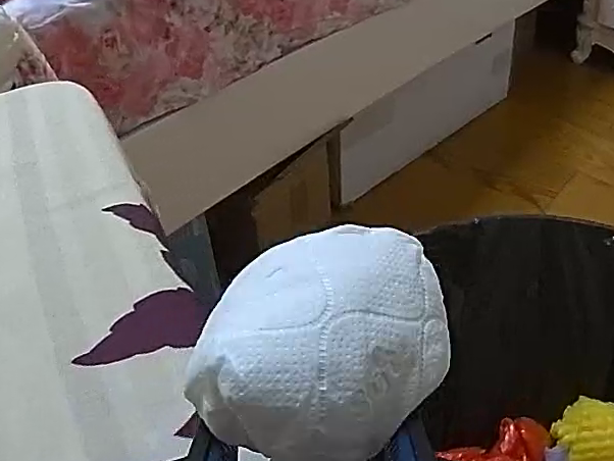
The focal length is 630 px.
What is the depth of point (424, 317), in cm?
10.6
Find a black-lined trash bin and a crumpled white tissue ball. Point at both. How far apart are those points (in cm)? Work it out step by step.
Black-lined trash bin: at (526, 298), depth ≈ 33.5 cm
Crumpled white tissue ball: at (321, 353), depth ≈ 9.5 cm
Gap across the image ≈ 11.7 cm
Depth gap = 33.5 − 9.5 = 24.0 cm
Straight-line distance = √(gap across the image² + depth gap²) = √(11.7² + 24.0²) = 26.7 cm
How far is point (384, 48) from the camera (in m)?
1.01
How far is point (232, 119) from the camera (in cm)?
82.0
